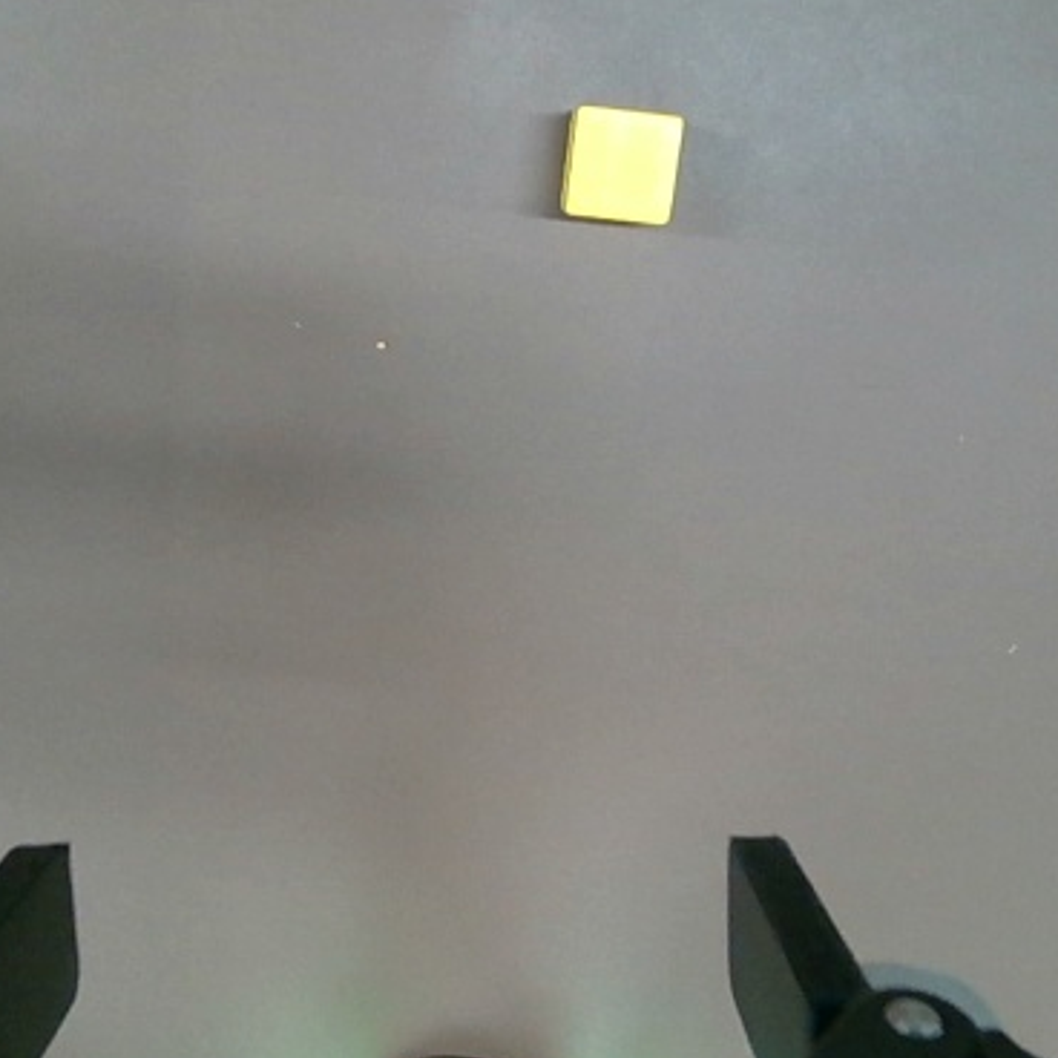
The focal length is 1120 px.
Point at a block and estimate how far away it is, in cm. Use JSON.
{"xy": [625, 162], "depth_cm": 51.5}
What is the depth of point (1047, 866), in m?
0.655
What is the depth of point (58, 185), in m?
0.569
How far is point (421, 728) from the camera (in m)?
0.644
